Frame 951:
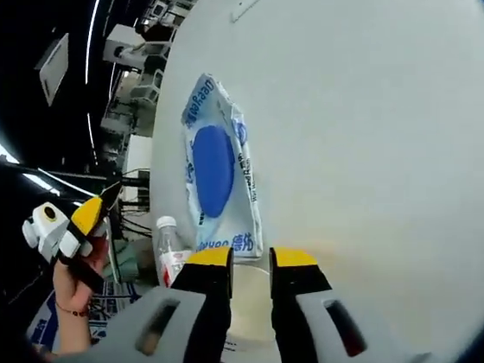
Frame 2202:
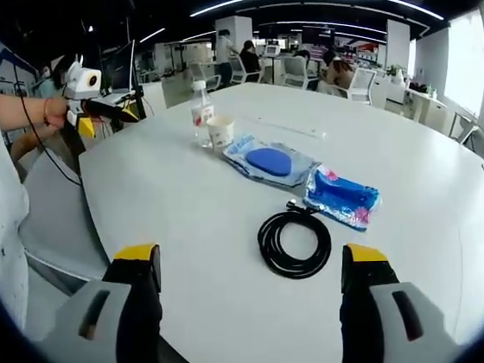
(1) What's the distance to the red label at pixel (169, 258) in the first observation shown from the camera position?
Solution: Roughly 21.2 centimeters
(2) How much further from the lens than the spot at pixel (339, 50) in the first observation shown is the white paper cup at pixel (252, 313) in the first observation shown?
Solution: Roughly 5.6 centimeters
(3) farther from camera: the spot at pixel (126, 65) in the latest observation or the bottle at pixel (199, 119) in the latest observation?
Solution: The spot at pixel (126, 65) in the latest observation
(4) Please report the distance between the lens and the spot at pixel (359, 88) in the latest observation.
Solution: Roughly 181.1 centimeters
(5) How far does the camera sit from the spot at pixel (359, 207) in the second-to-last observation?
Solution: Roughly 9.0 centimeters
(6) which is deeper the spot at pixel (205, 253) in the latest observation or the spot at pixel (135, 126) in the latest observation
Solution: The spot at pixel (135, 126) in the latest observation
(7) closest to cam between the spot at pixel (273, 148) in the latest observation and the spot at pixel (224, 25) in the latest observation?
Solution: The spot at pixel (273, 148) in the latest observation
